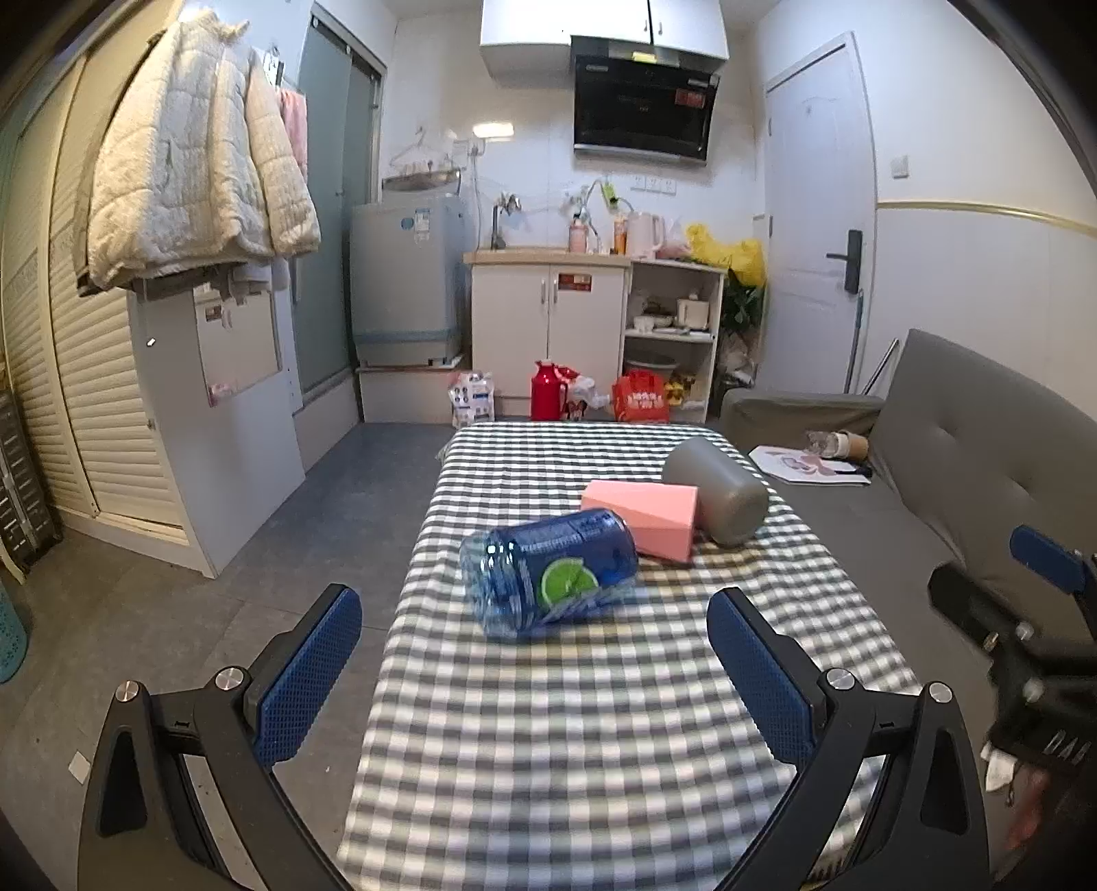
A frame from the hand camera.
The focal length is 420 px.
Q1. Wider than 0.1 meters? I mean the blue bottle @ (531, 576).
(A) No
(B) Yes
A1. A

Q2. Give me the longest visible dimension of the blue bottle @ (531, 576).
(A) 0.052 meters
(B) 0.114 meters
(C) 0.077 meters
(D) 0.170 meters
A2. B

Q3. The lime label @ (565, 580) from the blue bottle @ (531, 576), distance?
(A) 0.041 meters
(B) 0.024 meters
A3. B

